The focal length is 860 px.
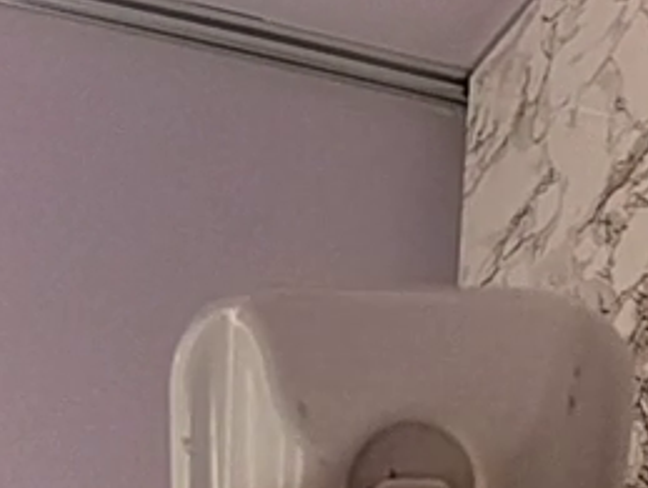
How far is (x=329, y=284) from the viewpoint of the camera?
2.463 ft

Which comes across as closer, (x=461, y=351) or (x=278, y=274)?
(x=461, y=351)

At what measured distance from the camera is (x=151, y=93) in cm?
76.8

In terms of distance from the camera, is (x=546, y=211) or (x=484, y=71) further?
(x=484, y=71)

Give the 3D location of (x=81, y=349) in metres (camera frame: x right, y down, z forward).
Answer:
(-0.197, 0.088, 0.683)

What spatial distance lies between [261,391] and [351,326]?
0.011 m

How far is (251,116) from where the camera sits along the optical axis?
786 mm

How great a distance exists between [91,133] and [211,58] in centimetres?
13.7

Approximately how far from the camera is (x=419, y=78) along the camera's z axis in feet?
2.690

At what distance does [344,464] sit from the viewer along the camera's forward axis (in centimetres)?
7.9

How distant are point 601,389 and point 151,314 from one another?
64.7 centimetres

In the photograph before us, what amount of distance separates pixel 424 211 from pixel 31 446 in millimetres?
404

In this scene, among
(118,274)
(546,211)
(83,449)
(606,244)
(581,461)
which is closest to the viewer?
(581,461)

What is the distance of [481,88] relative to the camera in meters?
0.721

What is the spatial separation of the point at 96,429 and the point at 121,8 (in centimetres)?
38.0

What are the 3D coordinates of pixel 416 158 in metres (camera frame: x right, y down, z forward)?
(0.088, -0.080, 0.811)

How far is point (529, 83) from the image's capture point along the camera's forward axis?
62.0 cm

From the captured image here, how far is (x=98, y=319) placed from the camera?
694 mm

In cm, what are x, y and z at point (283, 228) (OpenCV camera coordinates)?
(-3.5, -1.3, 75.8)

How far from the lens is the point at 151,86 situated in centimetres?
77.0

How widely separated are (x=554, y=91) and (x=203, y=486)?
1.749 ft

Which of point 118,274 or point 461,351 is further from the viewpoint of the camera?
point 118,274

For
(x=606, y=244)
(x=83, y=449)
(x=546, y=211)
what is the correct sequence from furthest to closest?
(x=83, y=449), (x=546, y=211), (x=606, y=244)
